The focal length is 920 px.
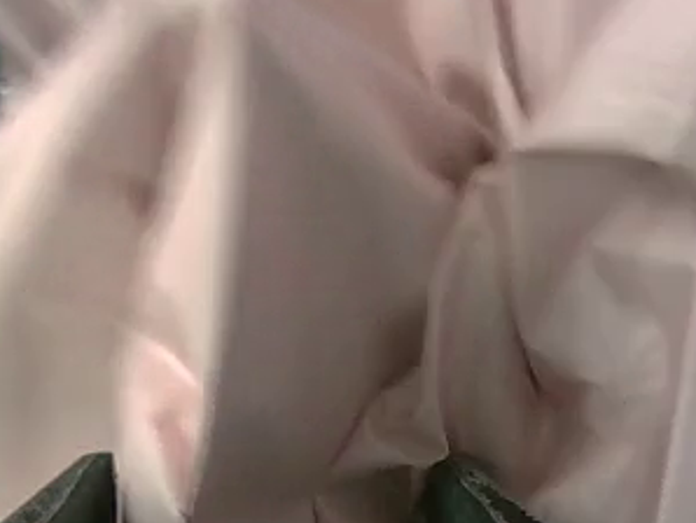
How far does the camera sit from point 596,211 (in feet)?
0.411

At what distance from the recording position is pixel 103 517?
0.130 metres

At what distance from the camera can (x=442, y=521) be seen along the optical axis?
13.4 cm

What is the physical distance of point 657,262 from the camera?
12.2cm

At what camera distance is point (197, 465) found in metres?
0.116

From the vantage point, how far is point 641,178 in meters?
0.123

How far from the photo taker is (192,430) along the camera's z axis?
11.6 cm
